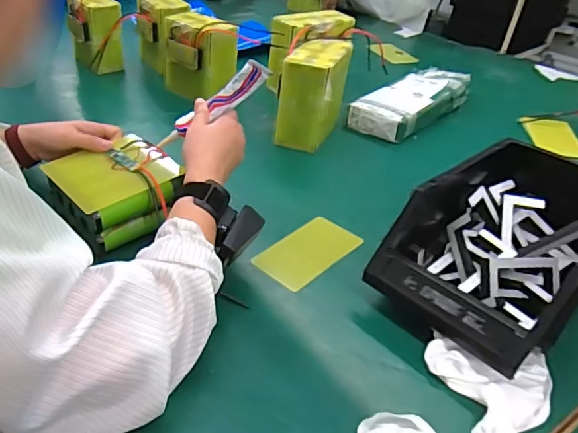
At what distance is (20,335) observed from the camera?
0.283 m

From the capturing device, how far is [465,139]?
904 mm

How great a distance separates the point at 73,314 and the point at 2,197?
9.8cm

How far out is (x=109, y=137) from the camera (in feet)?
2.106

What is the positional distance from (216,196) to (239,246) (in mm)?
58

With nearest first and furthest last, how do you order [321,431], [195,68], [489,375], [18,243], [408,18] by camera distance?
[18,243], [321,431], [489,375], [195,68], [408,18]

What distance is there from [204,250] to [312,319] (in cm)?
15.5

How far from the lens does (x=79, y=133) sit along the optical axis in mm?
599

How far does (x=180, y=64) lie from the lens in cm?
90.6

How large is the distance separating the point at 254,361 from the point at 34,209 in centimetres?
25.7

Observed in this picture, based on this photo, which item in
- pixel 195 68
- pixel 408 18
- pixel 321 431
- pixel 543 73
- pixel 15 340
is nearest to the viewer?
pixel 15 340

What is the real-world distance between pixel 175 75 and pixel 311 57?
1.045 ft

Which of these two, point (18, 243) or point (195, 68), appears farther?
point (195, 68)

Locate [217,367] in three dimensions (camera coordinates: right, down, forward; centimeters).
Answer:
(-7.0, 14.3, 46.6)

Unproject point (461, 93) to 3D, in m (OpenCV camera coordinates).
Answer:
(0.298, -0.223, 0.958)

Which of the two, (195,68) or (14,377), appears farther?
(195,68)

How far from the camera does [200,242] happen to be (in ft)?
1.514

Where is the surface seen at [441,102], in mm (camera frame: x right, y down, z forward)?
(259, -202, 933)

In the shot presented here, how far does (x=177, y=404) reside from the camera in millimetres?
428

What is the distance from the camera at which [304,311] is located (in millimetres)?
546

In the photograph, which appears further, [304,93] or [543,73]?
[543,73]

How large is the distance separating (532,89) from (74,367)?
1.052 m

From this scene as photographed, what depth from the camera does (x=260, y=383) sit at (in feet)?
1.513
